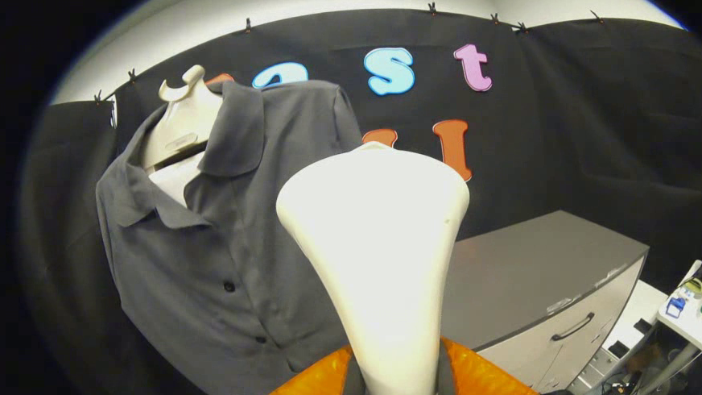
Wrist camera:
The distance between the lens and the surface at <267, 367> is 31.5 cm.
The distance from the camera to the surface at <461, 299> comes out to 38.0 cm.
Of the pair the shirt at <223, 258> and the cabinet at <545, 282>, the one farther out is the cabinet.
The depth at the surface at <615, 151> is 72.9 cm.
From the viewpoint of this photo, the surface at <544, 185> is 117.2 cm away.
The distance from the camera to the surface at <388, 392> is 8.9 cm.
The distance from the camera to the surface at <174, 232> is 28.1 cm.
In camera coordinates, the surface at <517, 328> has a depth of 27.7 cm.
